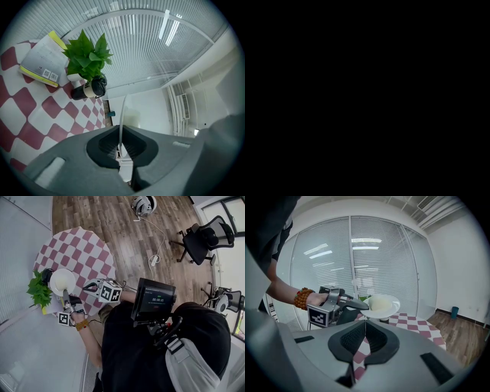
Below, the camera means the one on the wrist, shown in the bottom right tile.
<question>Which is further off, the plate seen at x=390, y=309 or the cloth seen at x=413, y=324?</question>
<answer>The cloth.</answer>
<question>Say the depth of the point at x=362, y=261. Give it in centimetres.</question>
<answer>68.0 centimetres.</answer>
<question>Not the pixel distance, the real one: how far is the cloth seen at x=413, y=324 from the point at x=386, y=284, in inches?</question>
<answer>21.7 inches.</answer>
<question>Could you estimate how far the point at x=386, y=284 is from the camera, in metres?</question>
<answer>0.759 metres.</answer>
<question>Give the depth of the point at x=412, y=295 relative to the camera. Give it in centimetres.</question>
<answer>85.8 centimetres.</answer>
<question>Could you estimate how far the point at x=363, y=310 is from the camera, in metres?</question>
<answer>0.194 metres.</answer>
